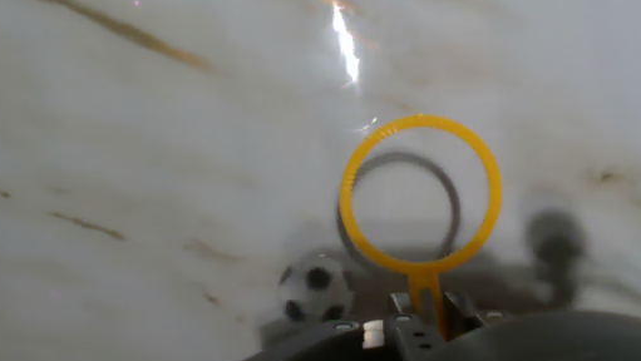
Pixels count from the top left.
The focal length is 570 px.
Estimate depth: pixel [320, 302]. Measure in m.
0.249 m

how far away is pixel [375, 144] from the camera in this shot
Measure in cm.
27.7 cm

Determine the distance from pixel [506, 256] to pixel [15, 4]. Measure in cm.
26.8 cm

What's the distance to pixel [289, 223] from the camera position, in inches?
11.0 in

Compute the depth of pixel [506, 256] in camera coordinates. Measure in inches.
11.0 in

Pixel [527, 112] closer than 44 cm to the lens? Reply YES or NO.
YES

